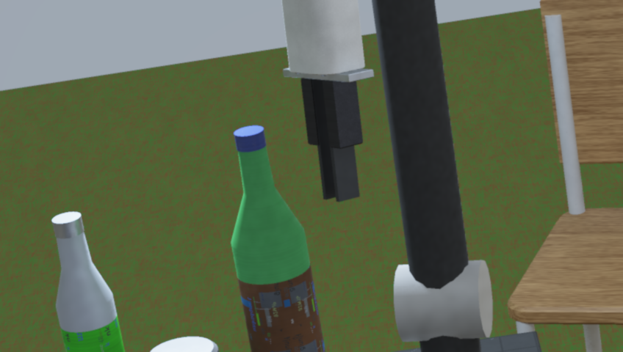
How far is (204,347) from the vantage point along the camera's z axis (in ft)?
6.448

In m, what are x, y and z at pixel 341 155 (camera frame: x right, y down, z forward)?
(0.024, -0.016, 1.547)

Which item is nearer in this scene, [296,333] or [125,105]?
[296,333]

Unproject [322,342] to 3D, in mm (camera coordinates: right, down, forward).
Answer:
(12, 173, 2043)

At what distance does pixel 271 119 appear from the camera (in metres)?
5.752

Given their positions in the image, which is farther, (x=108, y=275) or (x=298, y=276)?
(x=108, y=275)

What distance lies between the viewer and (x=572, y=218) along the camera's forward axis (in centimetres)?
343.1

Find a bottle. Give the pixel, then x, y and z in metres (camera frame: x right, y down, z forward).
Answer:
[272, 259], at (-0.039, 0.083, 1.979)

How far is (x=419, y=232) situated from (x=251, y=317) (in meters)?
0.227

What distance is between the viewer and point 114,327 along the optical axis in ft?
6.742

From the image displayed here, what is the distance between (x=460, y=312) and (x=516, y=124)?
351.2 centimetres

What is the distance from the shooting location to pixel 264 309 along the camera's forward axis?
2.000 metres

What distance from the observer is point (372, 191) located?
505.3 centimetres

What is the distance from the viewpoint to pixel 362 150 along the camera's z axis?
17.605ft

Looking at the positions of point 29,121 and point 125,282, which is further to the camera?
point 29,121

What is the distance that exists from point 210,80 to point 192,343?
429.0 centimetres

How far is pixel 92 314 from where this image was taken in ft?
6.672

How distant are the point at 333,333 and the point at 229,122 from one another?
1629 mm
